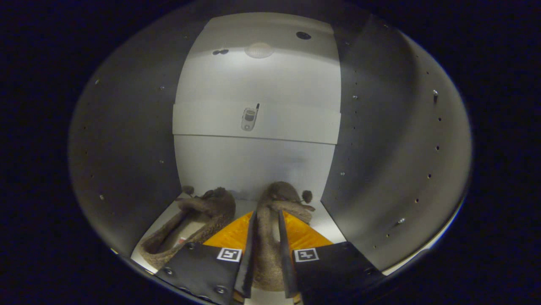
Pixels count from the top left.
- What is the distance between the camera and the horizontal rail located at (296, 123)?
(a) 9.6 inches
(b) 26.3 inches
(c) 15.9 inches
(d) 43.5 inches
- (a) 9.6 inches
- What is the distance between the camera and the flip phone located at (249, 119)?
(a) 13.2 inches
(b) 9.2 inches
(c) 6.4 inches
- (b) 9.2 inches
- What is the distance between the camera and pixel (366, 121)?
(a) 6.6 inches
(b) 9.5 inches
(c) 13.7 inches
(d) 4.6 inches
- (a) 6.6 inches
